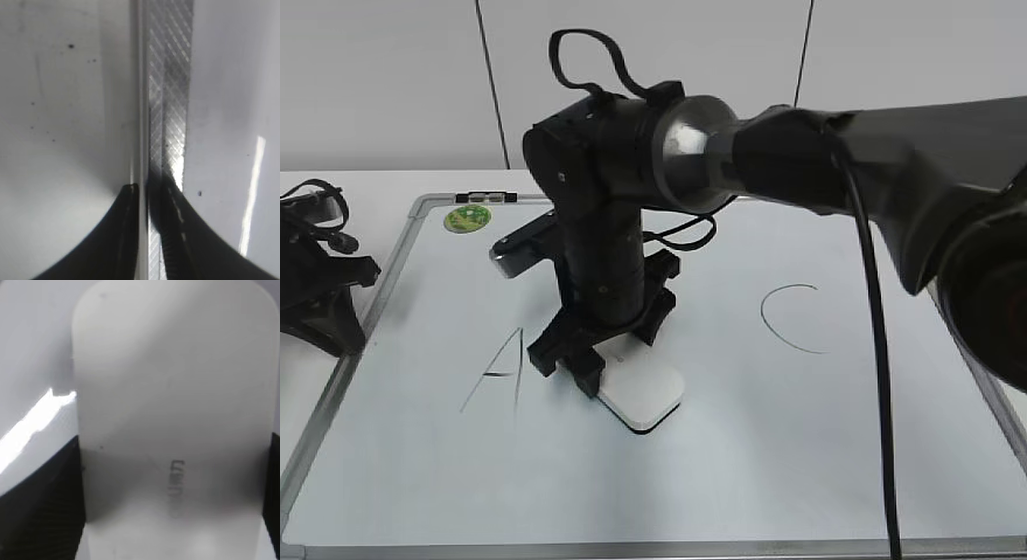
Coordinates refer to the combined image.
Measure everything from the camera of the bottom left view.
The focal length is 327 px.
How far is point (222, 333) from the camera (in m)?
0.098
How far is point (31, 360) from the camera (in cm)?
13.9
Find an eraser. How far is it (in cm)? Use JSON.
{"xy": [176, 359], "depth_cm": 10.0}
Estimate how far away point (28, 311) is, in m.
0.133
